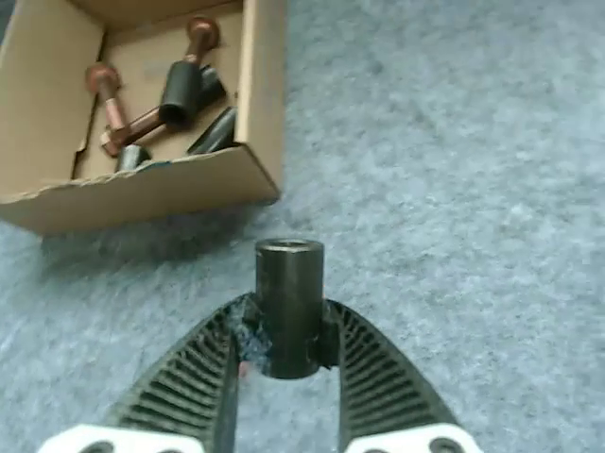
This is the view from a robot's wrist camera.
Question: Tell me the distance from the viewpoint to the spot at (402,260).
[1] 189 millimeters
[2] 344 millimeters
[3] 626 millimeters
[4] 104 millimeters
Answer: 1

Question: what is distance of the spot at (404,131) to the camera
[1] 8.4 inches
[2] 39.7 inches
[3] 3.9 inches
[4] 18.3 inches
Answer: 1

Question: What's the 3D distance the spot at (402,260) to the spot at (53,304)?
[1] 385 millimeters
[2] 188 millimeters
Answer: 2

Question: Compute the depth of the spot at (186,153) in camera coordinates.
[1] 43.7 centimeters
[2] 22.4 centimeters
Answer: 2

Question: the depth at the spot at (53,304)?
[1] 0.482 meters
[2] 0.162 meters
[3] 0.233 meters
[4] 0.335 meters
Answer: 3

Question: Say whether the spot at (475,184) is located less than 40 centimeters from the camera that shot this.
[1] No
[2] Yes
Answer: 2

